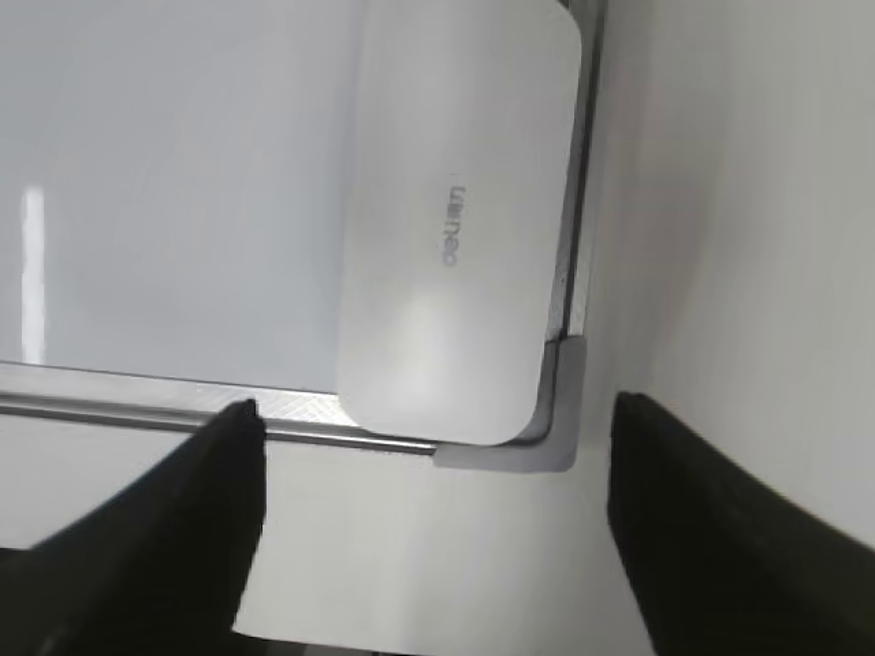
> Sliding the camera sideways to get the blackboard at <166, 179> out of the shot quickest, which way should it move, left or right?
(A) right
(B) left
A
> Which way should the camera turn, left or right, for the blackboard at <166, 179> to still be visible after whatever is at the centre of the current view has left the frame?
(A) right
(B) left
B
